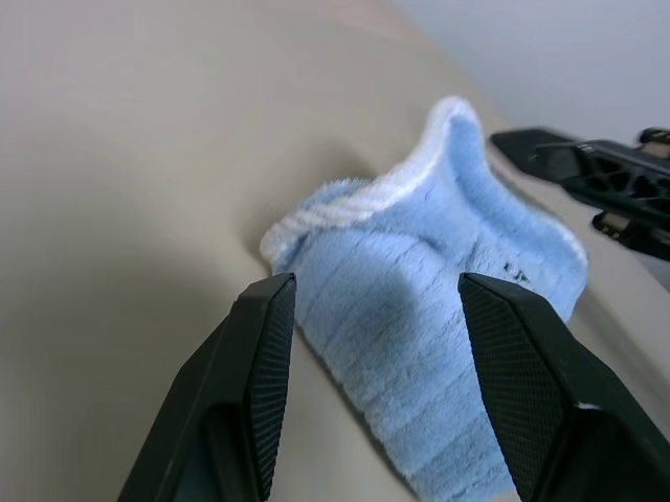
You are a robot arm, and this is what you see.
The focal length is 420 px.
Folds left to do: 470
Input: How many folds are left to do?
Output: There are 470 folds left to do.
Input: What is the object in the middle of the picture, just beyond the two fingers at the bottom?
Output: A light blue cloth
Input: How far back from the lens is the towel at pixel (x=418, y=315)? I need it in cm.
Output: 13.9 cm
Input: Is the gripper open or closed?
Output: It is open
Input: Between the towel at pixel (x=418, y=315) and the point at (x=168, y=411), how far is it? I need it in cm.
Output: 9.4 cm
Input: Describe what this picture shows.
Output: A crumpled light blue cloth with a white edge lies on a plain beige surface, with two black gripper fingers in front of it and another black mechanical part reaching in from the right.
